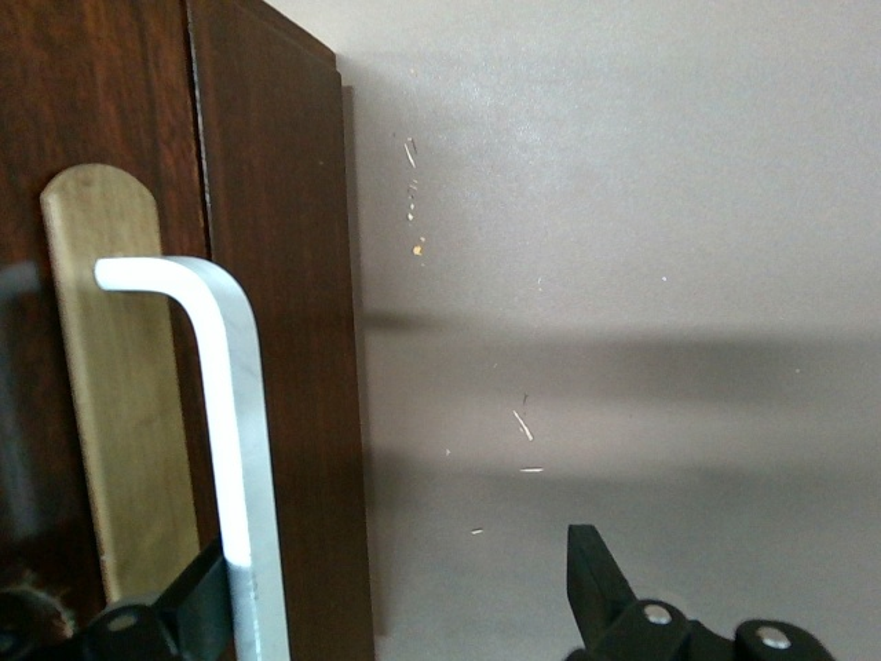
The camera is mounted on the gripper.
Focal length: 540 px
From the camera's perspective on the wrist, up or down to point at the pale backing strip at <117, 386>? Up
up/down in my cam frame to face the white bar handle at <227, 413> Up
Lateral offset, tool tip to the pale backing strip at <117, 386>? 68 millimeters to the left
